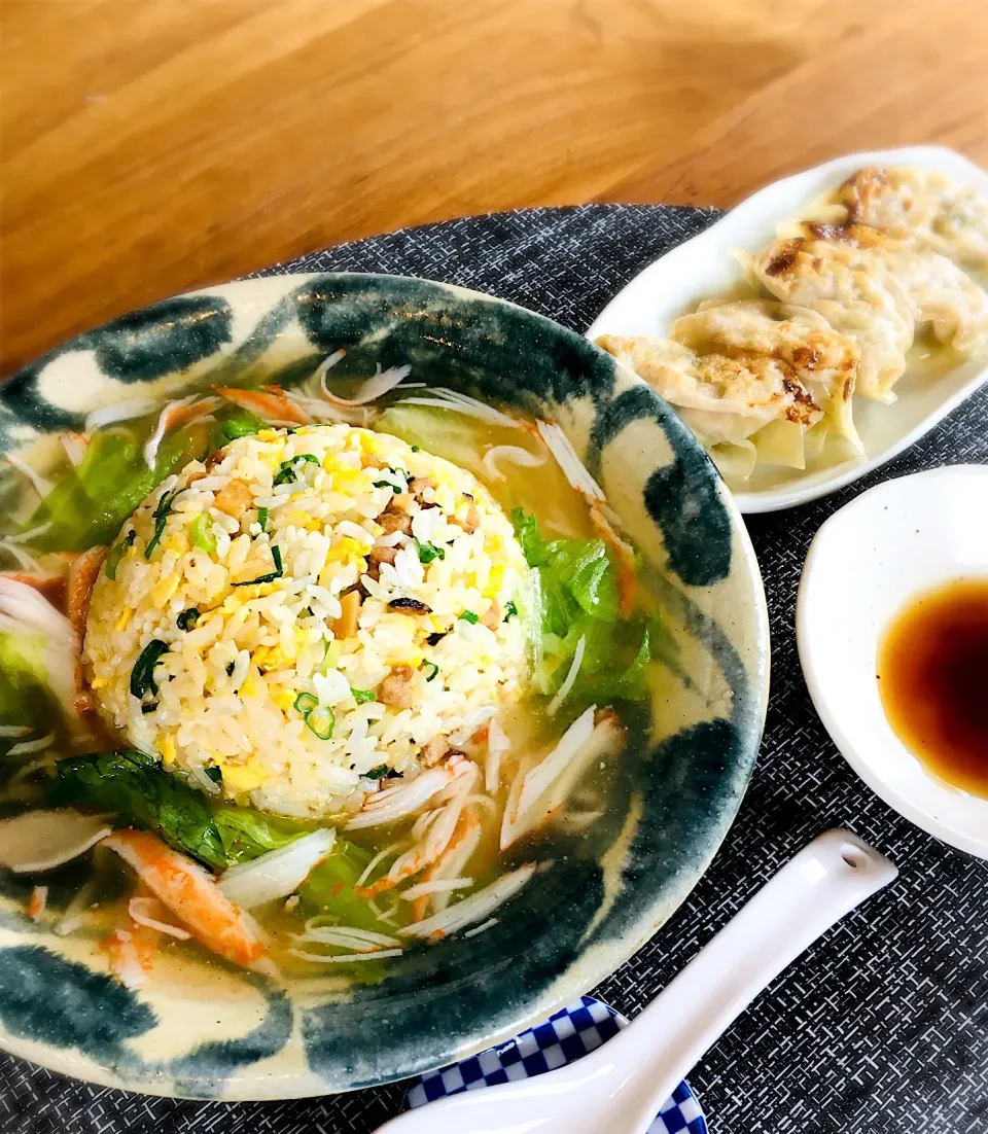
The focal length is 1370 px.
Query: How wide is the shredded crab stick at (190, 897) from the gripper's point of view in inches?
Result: 0.5 inches
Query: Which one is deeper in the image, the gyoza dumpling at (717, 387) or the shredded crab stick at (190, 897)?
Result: The gyoza dumpling
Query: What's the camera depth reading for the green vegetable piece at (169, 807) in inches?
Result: 13.3 inches
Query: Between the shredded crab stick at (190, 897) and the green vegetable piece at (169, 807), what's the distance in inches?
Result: 0.9 inches
